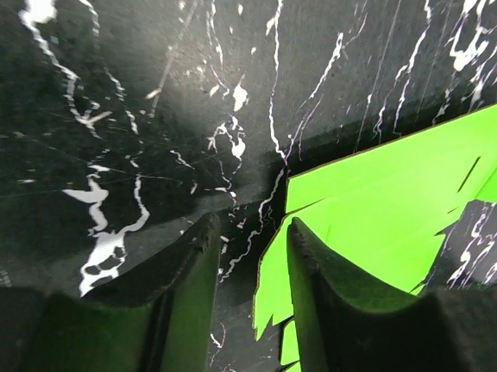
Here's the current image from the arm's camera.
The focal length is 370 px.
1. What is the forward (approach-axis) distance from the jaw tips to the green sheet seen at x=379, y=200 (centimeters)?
3.9 cm
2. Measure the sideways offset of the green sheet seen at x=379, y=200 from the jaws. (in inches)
right 2.8 in
